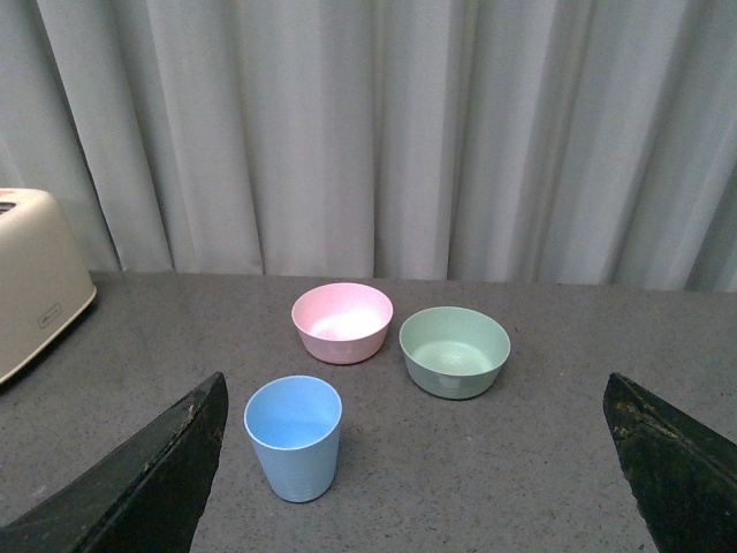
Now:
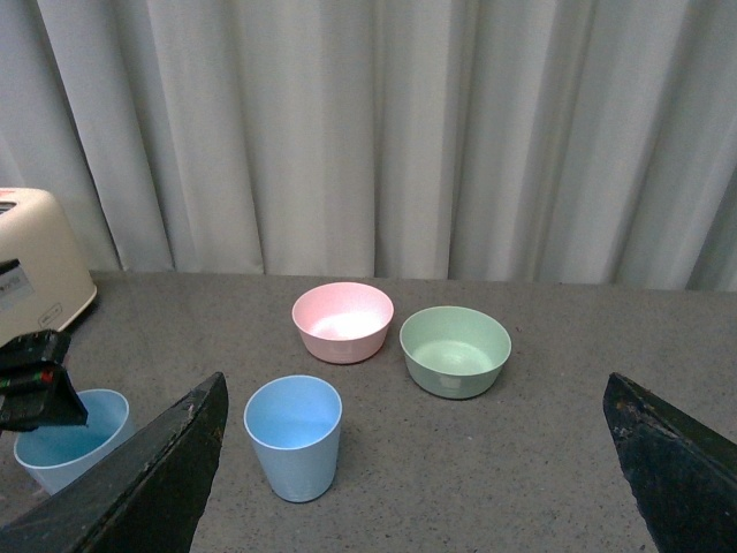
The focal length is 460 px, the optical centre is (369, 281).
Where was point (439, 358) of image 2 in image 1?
[438, 359]
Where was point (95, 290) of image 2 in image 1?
[94, 291]
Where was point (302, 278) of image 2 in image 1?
[301, 278]
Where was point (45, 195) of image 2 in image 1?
[44, 195]
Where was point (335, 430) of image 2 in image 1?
[335, 430]
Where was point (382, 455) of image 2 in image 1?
[382, 455]
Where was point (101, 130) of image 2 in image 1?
[101, 131]
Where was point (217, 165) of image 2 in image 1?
[216, 165]
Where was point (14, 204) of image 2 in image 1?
[13, 205]
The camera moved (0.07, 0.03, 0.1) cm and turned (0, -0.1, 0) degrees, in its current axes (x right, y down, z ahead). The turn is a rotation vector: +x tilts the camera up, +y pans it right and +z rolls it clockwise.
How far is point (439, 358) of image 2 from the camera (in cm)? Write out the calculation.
In image 1: (438, 359)
Lens distortion: small
With the camera's turn undone = (438, 359) rotated by (0, 0.1, 0) degrees = (439, 359)
Disparity in y = 359 - 358 = 1 px, too small to triangulate
Depth by eye ≈ 53.3 cm
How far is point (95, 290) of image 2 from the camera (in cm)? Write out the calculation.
In image 1: (94, 291)
Lens distortion: small
With the camera's turn undone = (94, 291) rotated by (0, 0.1, 0) degrees = (95, 291)
Disparity in y = 291 - 290 = 1 px, too small to triangulate
Depth by eye ≈ 63.5 cm
